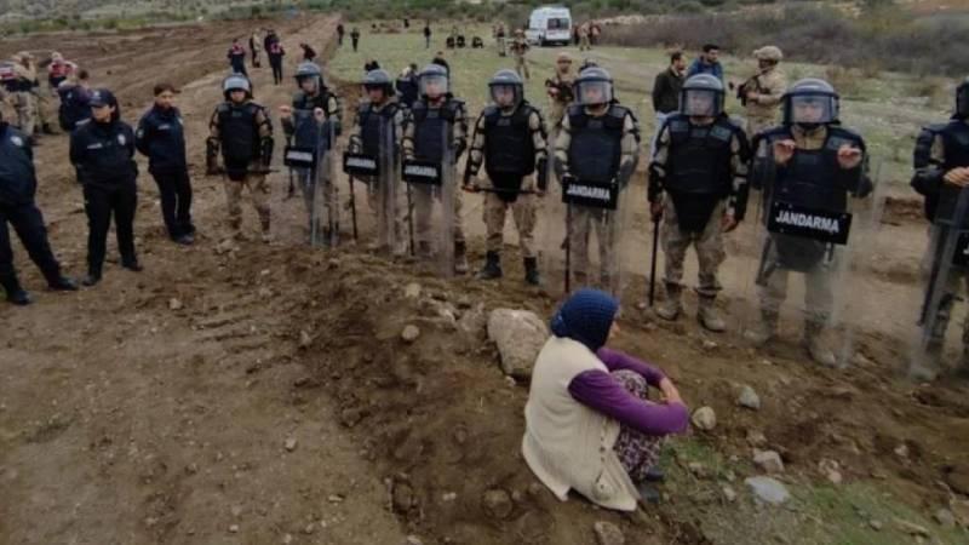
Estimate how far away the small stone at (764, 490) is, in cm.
449.6
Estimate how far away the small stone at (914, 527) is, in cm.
428.1
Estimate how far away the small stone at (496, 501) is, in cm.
418.0
